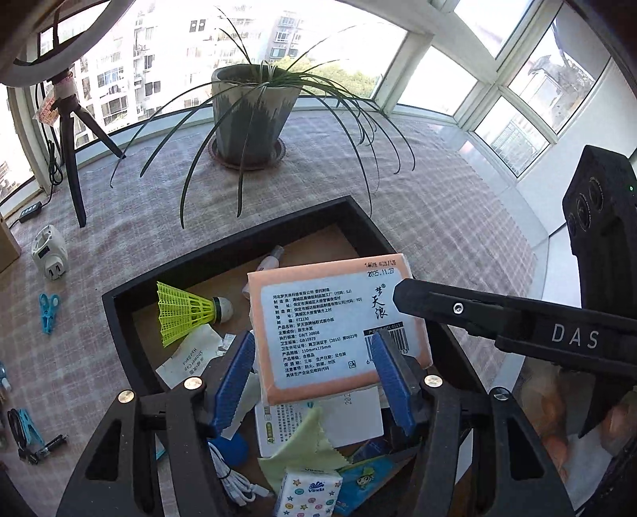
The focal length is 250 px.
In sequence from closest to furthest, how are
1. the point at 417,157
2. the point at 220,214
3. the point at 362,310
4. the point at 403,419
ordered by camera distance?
the point at 403,419 → the point at 362,310 → the point at 220,214 → the point at 417,157

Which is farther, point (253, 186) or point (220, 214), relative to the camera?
point (253, 186)

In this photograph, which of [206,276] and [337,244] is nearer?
[206,276]

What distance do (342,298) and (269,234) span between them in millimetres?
155

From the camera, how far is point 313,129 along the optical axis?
0.447 metres

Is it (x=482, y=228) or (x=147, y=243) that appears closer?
(x=147, y=243)

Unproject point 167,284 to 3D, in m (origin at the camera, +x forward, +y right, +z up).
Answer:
(0.206, -0.143, -0.015)

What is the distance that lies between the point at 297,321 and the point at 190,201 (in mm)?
261

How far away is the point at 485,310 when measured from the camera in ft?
0.249

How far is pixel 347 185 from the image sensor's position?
38.6 centimetres

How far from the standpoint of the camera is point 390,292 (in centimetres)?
13.1

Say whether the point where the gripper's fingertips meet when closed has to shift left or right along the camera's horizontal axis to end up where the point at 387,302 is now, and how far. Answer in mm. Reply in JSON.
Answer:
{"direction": "right", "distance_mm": 40}

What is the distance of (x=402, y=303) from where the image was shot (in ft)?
0.376

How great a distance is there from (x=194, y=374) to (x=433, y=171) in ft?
2.060

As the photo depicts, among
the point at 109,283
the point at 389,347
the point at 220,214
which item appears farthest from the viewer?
the point at 220,214

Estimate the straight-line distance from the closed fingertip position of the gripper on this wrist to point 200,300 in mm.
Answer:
129

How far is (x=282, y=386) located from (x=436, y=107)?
1.162 m

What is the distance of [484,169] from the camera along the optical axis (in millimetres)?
723

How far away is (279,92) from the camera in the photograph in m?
0.233

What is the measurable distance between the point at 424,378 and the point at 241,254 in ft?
0.712

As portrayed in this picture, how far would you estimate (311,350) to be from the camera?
0.355 feet

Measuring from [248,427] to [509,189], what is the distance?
3.821 ft

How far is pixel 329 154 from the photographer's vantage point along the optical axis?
416 millimetres

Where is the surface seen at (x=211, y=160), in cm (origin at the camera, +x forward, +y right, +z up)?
(33.0, -16.1, 16.9)

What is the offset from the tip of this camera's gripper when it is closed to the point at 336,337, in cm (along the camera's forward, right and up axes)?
(-1.7, 1.0, 0.2)

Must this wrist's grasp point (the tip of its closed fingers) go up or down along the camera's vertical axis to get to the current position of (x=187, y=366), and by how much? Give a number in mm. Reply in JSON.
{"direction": "down", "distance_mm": 53}

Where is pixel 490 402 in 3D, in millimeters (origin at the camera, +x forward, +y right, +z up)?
(59, 61, -46)
